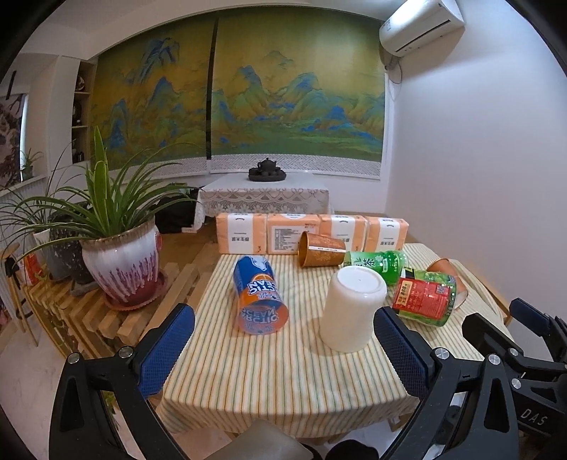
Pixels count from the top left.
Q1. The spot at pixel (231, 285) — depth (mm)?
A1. about 385 millimetres

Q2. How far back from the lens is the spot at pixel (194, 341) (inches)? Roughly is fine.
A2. about 10 inches

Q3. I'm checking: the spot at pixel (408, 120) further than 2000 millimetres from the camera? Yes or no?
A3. no

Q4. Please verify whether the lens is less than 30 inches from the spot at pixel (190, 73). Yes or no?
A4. no

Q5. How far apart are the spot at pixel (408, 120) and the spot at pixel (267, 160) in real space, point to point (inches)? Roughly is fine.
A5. about 46 inches

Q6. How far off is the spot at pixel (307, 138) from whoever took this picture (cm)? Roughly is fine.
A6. about 165 centimetres

